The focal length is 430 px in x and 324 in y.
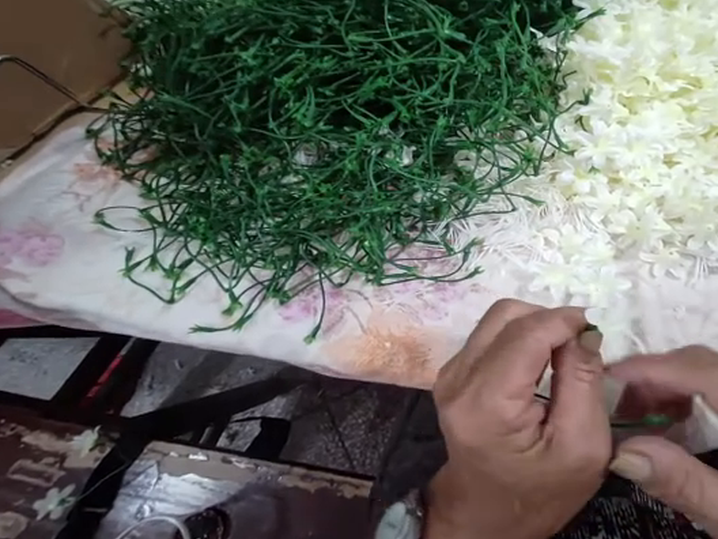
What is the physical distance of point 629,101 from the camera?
0.741 feet

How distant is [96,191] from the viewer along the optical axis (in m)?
0.387

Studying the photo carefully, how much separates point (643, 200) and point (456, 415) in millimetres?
194

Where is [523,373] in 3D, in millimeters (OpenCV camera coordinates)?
(56, 47, 153)

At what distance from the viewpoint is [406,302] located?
27.6 centimetres

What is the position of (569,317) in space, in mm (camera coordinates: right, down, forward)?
(79, 26, 159)

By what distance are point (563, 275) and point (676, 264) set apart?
0.239 ft

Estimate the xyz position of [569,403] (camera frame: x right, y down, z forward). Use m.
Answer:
(0.075, 0.063, 0.157)

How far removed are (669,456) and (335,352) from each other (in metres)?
0.178

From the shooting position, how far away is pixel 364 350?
0.900ft

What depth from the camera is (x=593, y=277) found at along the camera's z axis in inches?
9.12

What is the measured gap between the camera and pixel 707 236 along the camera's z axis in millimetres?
212

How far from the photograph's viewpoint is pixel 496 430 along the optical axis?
0.494 ft

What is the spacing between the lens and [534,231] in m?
0.257

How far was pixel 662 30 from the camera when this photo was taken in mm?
217
